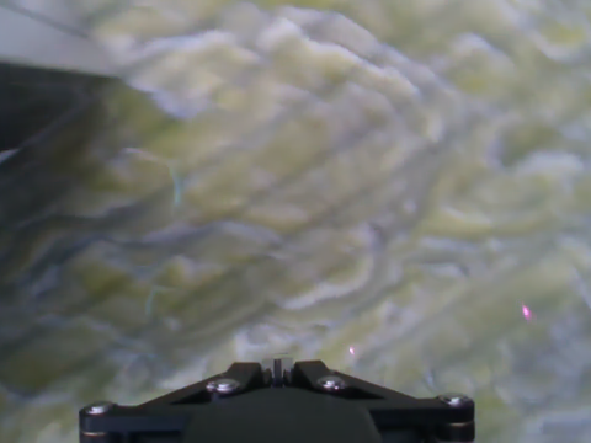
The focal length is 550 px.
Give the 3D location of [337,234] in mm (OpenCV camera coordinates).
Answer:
(33, 10, 430)

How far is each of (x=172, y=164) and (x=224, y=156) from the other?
38mm

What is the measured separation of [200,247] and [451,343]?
221 millimetres

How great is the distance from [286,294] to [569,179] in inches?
9.54

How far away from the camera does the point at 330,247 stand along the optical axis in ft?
1.418

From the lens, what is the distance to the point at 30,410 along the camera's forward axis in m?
0.430

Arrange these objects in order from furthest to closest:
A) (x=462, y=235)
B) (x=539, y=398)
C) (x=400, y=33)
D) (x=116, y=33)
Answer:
(x=539, y=398), (x=462, y=235), (x=400, y=33), (x=116, y=33)

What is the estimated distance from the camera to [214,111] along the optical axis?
15.66 inches

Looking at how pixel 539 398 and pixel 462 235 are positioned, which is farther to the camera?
pixel 539 398

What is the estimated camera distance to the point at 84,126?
0.388 m

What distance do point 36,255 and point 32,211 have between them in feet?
0.108

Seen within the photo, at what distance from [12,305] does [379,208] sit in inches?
11.15

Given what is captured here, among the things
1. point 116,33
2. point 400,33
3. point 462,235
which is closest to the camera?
point 116,33

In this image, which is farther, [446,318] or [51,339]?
[446,318]

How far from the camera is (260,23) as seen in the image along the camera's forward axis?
389 millimetres

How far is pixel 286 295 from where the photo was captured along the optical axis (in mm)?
436

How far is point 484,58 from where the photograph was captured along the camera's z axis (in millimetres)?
415

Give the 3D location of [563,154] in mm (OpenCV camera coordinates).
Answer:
(210, -53, 440)

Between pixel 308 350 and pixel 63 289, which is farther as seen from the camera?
pixel 308 350

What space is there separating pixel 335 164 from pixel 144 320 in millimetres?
188

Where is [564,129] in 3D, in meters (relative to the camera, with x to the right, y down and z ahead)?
(0.209, -0.071, 0.436)

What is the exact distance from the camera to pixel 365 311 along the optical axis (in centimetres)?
44.8

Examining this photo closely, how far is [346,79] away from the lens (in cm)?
40.5
